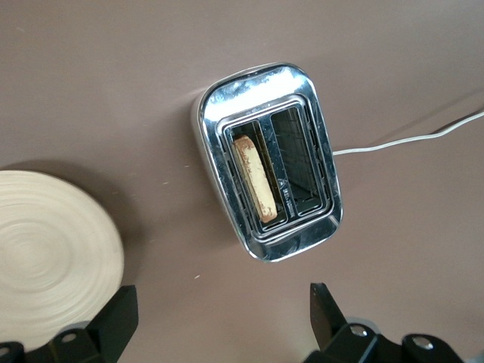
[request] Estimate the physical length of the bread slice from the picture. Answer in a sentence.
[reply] It's 11.1cm long.
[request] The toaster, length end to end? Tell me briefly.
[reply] Looks like 24.4cm.
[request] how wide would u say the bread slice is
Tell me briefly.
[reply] Close to 2.4cm.
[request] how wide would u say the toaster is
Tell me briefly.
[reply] Looks like 15.7cm.
